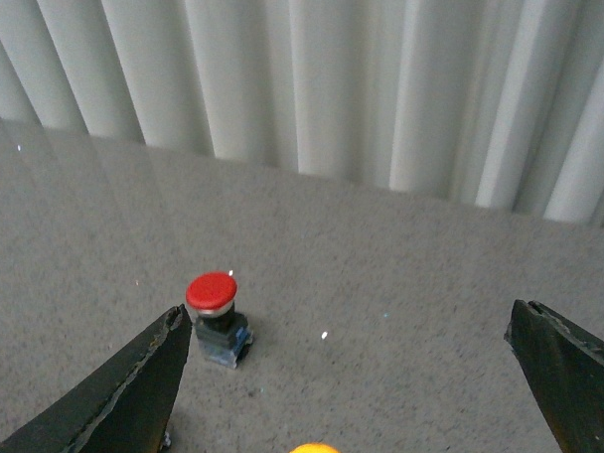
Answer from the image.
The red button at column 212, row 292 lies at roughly 11.6 inches from the camera.
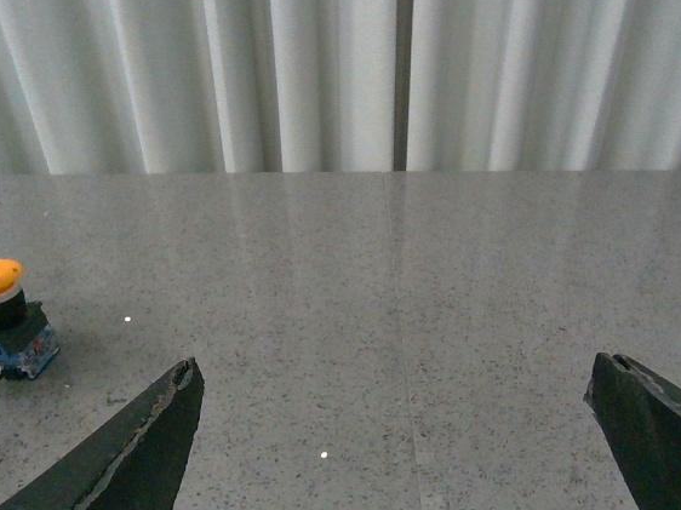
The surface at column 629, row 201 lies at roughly 22.9 inches from the camera.
